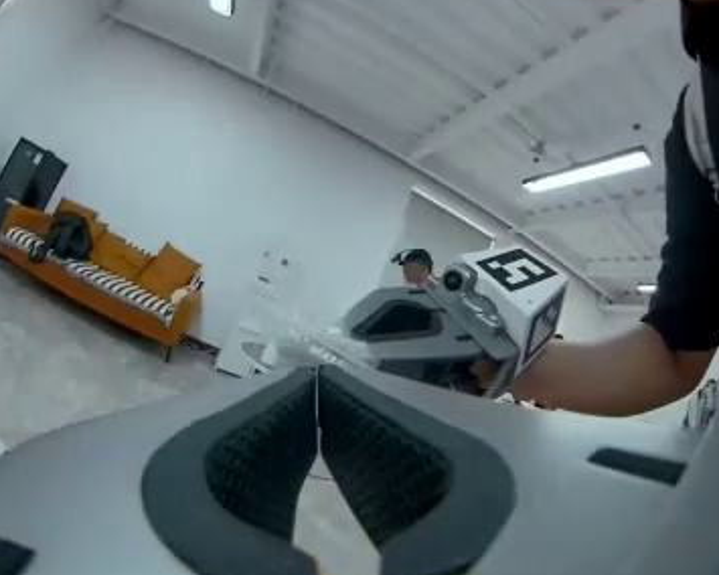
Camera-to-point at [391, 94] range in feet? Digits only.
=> 8.3
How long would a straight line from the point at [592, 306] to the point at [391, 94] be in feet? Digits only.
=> 17.3
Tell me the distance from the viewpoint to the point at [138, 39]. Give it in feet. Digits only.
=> 6.9
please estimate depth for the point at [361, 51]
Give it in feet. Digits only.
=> 6.8
